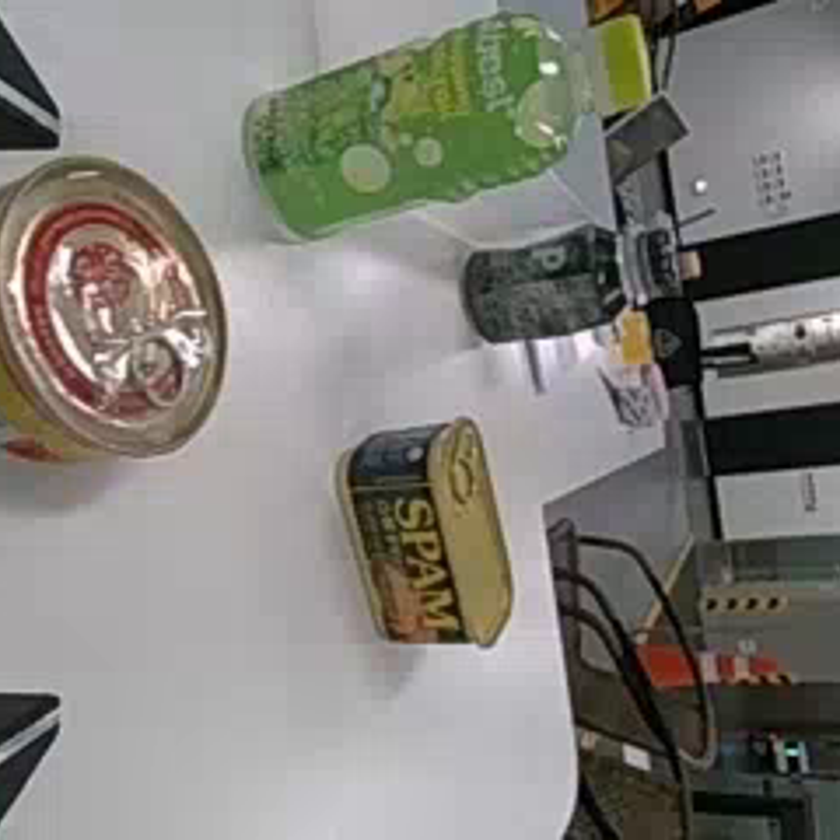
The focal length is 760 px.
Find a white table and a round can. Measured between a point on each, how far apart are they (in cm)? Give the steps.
White table: at (197, 614), depth ≈ 24.3 cm
Round can: at (110, 306), depth ≈ 18.5 cm
Difference in the image plane ≈ 9.0 cm
Depth difference = 24.3 - 18.5 = 5.8 cm
Straight-line distance = √(difference in the image plane² + depth difference²) = √(9.0² + 5.8²) = 10.7 cm
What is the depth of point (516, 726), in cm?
48.4
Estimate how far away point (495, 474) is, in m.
0.516
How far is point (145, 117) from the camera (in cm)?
25.3
